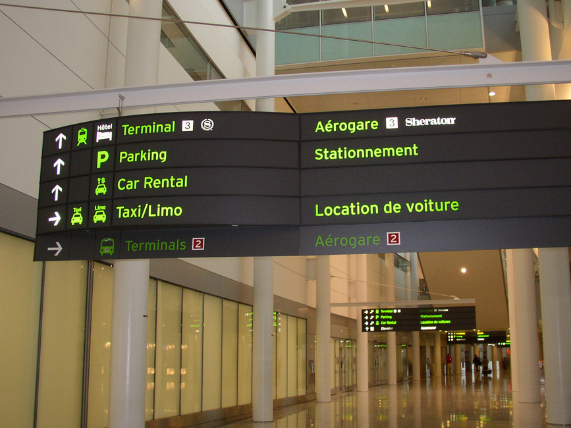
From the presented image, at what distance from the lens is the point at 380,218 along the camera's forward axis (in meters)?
5.99

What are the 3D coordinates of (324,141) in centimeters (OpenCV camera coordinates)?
(41, -77, 644)

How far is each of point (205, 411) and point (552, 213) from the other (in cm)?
1226

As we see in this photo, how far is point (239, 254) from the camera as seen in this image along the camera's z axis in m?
6.21

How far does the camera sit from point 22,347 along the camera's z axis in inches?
370

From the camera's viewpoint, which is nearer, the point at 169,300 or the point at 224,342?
the point at 169,300

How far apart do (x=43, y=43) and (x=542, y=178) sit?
783 cm

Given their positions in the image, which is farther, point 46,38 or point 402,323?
point 402,323

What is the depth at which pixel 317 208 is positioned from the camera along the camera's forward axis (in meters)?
6.21

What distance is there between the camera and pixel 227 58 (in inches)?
735

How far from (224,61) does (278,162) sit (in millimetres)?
12746

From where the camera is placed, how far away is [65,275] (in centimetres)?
1062

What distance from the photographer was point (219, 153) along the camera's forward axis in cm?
636

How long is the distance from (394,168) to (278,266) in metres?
16.8

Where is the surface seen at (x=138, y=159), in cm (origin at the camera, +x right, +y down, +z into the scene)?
(-156, -58, 649)

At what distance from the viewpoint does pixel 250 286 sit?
788 inches

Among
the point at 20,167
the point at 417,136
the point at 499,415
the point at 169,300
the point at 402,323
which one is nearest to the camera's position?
the point at 417,136

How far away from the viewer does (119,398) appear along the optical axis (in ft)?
31.5

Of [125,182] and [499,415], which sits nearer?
[125,182]

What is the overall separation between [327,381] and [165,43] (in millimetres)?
15897

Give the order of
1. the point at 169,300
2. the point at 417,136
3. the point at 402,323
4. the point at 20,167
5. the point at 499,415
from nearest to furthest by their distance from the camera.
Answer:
the point at 417,136
the point at 20,167
the point at 169,300
the point at 499,415
the point at 402,323

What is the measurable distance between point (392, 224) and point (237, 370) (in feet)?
44.6

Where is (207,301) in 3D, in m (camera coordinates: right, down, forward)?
(-2.11, 2.37, 16.55)
